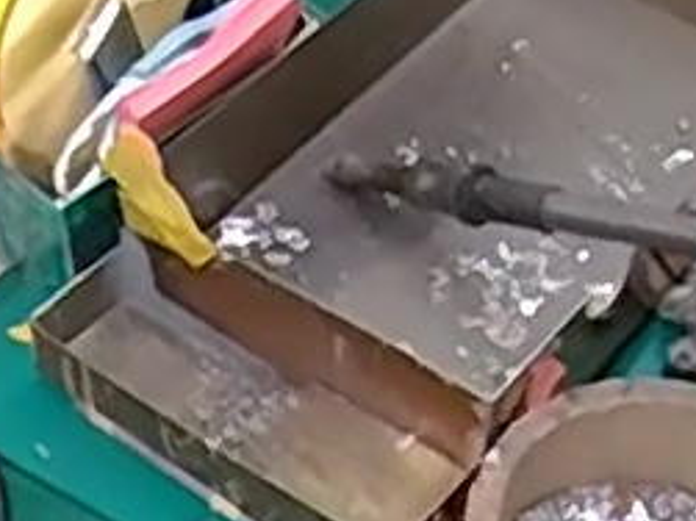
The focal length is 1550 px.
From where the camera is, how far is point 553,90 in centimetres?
66.8

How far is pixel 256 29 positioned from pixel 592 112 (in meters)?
0.17

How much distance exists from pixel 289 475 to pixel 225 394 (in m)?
0.06

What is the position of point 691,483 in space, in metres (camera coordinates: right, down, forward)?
(0.120, 0.078, 0.539)

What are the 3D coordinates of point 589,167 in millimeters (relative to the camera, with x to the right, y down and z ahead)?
(100, -39, 640)

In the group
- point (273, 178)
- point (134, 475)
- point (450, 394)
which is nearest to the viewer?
point (450, 394)

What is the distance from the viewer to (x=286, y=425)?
53.0 cm

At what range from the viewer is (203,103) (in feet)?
1.82

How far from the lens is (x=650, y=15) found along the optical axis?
2.292 ft

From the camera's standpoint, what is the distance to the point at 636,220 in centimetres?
52.6

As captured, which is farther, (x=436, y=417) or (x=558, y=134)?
(x=558, y=134)

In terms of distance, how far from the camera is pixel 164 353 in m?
0.57

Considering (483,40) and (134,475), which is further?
(483,40)

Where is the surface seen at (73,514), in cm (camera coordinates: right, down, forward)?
(-9.4, 8.7, 53.6)

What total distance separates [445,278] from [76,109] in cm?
15.6

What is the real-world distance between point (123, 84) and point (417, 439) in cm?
16.3

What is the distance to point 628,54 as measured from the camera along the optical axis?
681mm

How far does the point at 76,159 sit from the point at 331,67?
0.456ft

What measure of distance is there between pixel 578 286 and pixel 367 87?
0.13 meters

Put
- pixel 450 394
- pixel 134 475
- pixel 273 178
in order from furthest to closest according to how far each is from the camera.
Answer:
pixel 273 178
pixel 134 475
pixel 450 394

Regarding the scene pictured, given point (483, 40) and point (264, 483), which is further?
point (483, 40)

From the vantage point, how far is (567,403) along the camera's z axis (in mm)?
512

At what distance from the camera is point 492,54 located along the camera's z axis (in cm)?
68.0
